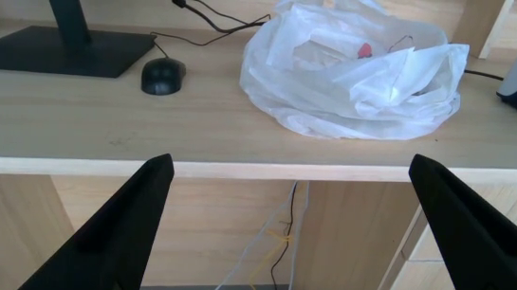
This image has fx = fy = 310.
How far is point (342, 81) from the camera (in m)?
0.31
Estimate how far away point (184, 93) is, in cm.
41.6
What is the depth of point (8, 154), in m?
0.28
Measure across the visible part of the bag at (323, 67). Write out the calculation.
True size ~ 25.8 cm
Edge pixels: (241, 65), (463, 73)
Apparent size = sqrt((463 - 241)**2 + (73 - 65)**2) = 222 px
